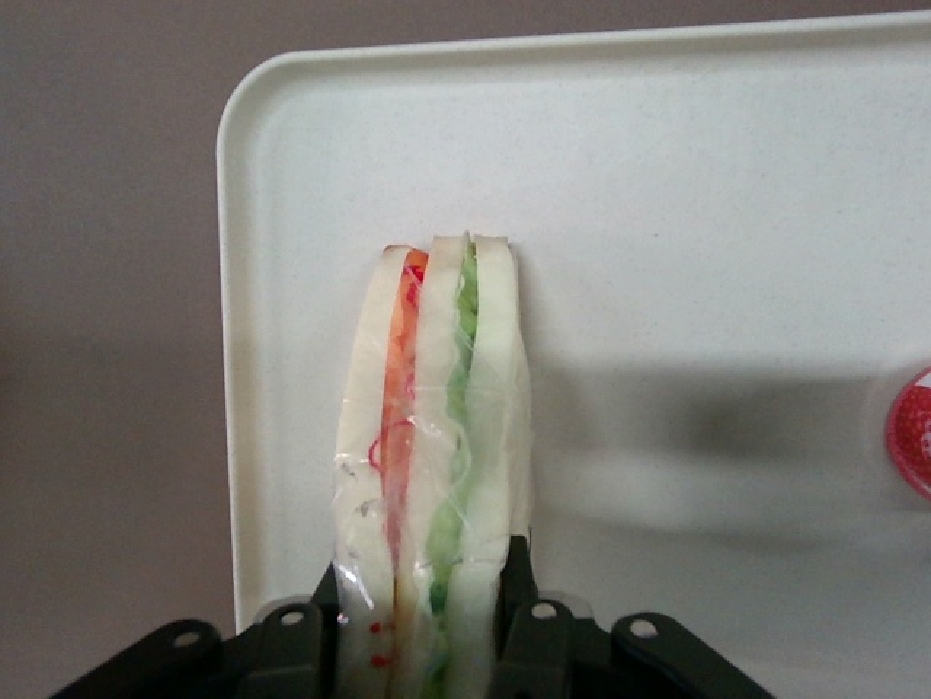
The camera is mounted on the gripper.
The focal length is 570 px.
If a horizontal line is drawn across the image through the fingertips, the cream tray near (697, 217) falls above it.
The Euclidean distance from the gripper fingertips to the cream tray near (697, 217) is 131 mm.
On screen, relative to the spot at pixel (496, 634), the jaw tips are higher.
